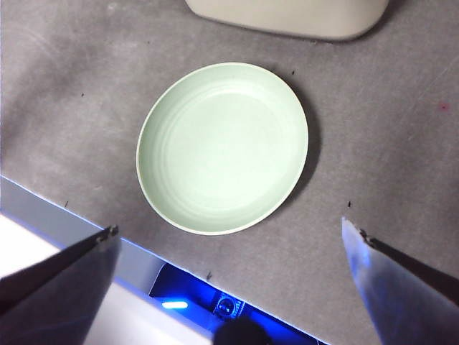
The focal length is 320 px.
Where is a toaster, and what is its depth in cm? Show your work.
Pixel: (287, 15)
Opposite edges: (213, 20), (379, 20)
Apparent size = 379 - 213 = 166 px
Actual size ~ 19.4 cm
Distance from the camera = focal length * actual size / apparent size = 320 * 19.4 / 166 = 37.4 cm
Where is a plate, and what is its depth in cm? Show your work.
Pixel: (222, 147)
Opposite edges: (158, 213), (286, 84)
Apparent size = sqrt((286 - 158)**2 + (213 - 84)**2) = 182 px
Actual size ~ 19.8 cm
Distance from the camera = focal length * actual size / apparent size = 320 * 19.8 / 182 = 34.8 cm
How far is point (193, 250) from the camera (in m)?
0.356
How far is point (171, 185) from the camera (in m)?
0.374
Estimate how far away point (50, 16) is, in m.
0.524
